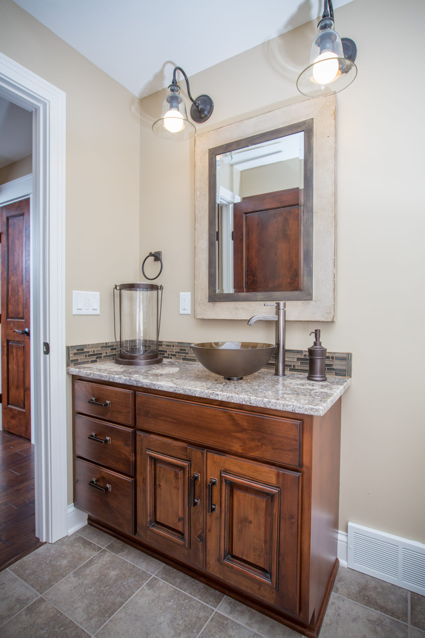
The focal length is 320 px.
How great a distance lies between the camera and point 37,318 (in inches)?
60.8

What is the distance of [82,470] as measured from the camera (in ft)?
5.19

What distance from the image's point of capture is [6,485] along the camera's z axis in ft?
6.70

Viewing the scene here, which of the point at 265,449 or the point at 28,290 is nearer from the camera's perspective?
the point at 265,449

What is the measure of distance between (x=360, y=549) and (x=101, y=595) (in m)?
1.08

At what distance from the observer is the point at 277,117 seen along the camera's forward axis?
153 cm

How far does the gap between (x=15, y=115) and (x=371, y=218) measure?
2.41m

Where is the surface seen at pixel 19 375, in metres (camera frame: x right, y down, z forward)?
(-1.72, 0.51, 2.83)

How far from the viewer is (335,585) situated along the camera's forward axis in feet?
4.26

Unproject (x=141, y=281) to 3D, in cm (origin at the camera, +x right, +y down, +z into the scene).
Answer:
(-46, -25, 207)

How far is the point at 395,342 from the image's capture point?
130cm

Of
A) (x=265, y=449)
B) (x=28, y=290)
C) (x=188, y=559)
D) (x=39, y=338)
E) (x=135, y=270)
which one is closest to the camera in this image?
(x=265, y=449)

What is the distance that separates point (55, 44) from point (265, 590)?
2517 mm

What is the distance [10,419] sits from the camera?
2900 millimetres

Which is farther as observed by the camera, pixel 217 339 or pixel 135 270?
pixel 135 270

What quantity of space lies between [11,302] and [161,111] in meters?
2.13

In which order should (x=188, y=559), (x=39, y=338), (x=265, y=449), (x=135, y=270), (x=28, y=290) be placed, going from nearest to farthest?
(x=265, y=449) → (x=188, y=559) → (x=39, y=338) → (x=135, y=270) → (x=28, y=290)

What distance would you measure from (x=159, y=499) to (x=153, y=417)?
0.35 metres

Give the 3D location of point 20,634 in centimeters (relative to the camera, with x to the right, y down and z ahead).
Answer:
(-65, 107, 108)

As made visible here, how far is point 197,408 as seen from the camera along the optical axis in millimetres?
1200

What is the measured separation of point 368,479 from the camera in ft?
4.48

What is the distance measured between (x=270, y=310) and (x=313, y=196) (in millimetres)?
555

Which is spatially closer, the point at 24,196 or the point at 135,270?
the point at 135,270
